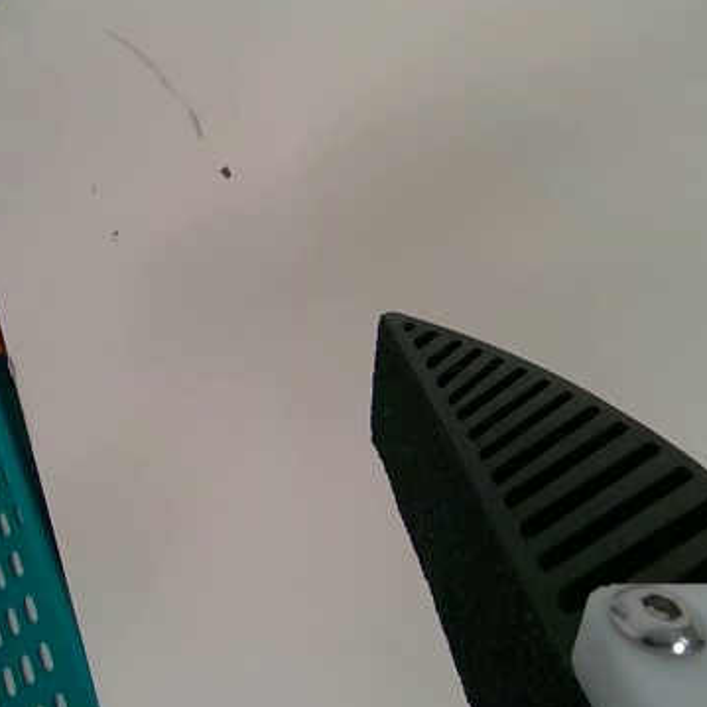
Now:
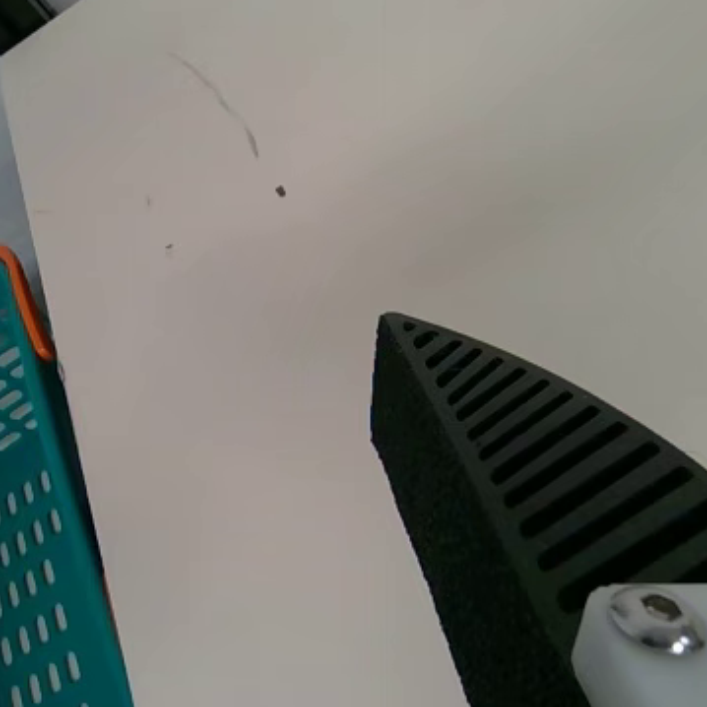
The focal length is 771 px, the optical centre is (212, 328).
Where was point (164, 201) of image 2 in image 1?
[109, 187]
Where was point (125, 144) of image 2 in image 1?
[66, 129]
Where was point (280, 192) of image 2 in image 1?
[225, 173]
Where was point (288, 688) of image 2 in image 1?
[252, 678]
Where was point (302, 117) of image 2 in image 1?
[245, 95]
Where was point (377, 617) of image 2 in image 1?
[337, 603]
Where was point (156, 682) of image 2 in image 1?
[120, 679]
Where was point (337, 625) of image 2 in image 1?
[298, 612]
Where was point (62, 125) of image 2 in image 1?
[1, 110]
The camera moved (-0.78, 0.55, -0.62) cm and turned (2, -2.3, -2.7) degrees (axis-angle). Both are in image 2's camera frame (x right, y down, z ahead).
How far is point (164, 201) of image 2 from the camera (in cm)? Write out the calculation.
In image 1: (109, 187)
Lens distortion: small
Corrected for the turn = (109, 187) rotated by (-2, 2.3, 2.7) degrees = (147, 211)
Parallax in x = 147 - 164 = -17 px
Pixels from centre = 147 - 212 = -65 px
Depth = (focal length × move right - pixels from centre × move ahead) / parallax = (771 × (-0.78) - (-65) × (-0.62)) / (-17) = (-601.38 - 40.3) / (-17) = -641.68 / (-17) = 37.7 cm
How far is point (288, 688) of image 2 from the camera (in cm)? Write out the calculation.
In image 1: (252, 678)
Lens distortion: small
Corrected for the turn = (252, 678) rotated by (-2, 2.3, 2.7) degrees = (267, 714)
Parallax in y = 714 - 688 = 26 px
Pixels from centre = 714 - 328 = 386 px
Depth = (focal length × move down - pixels from centre × move ahead) / parallax = (771 × 0.55 - 386 × (-0.62)) / 26 = (424.05 - (-239.32)) / 26 = 663.37 / 26 = 25.5 cm
